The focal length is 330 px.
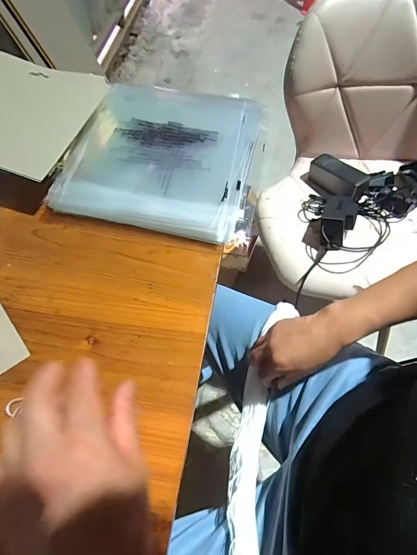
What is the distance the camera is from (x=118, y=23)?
6.652ft

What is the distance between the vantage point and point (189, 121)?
0.445 meters

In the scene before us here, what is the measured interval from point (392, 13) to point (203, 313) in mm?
712

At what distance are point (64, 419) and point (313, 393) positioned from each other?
0.344 meters

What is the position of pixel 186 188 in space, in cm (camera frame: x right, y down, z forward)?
(-2.5, -10.3, 39.4)

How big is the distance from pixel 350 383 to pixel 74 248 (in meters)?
0.382

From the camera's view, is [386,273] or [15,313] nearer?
[15,313]

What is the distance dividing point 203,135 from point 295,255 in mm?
333

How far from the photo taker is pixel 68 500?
170 mm

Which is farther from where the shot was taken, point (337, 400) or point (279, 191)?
point (279, 191)

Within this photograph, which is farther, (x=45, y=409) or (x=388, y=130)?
(x=388, y=130)

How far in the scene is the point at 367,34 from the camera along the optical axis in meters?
0.657

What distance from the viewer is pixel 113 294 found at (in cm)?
35.0

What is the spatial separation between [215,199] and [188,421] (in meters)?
0.235

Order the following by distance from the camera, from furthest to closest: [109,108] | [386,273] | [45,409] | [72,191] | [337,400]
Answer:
[386,273]
[109,108]
[337,400]
[72,191]
[45,409]

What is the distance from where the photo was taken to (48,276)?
0.359 metres

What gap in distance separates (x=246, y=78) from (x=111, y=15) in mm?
916

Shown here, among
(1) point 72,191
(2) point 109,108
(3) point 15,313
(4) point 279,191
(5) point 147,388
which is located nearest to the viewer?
(5) point 147,388

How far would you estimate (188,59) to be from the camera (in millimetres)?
1861

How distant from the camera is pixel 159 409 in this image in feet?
0.975

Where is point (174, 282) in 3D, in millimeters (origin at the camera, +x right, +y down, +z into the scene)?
(-36, 6, 357)

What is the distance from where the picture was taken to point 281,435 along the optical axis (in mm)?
459

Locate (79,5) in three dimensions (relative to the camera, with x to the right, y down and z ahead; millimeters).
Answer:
(-608, -1286, 1652)
